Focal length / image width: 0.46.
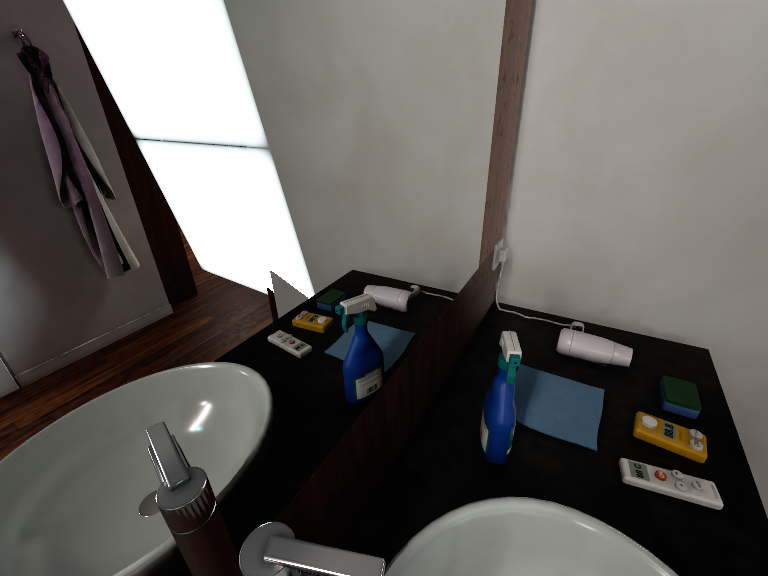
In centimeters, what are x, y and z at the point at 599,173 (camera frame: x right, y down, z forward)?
(60.7, -32.3, 103.5)

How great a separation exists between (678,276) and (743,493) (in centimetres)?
58.7

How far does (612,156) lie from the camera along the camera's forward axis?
1.004 metres

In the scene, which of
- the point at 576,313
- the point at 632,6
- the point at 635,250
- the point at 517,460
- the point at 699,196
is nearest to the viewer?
the point at 517,460

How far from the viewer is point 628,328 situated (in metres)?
1.168

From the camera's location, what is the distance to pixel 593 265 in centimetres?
114.2

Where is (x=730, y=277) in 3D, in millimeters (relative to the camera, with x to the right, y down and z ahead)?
(930, -28, 985)

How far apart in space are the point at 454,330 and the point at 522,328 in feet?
1.118

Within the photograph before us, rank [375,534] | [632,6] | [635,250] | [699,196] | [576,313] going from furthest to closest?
[576,313] > [635,250] > [699,196] > [632,6] > [375,534]

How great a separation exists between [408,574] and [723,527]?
0.571 m

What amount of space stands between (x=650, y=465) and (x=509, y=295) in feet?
2.304

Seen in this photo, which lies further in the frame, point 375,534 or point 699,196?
point 699,196

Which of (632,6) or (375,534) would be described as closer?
(375,534)

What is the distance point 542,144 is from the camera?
1.075m

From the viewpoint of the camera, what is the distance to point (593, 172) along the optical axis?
1041mm

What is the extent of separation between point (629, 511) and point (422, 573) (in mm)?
430

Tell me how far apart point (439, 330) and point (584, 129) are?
71.2 cm

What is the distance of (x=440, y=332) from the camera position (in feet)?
2.670

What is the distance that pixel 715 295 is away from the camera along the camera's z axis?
1.018 m

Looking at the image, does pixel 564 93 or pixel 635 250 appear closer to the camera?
pixel 564 93

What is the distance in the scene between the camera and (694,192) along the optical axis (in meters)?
0.949

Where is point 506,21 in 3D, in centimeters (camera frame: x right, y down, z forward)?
(25.4, -55.2, 76.0)

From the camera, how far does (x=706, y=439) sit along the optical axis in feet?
2.504
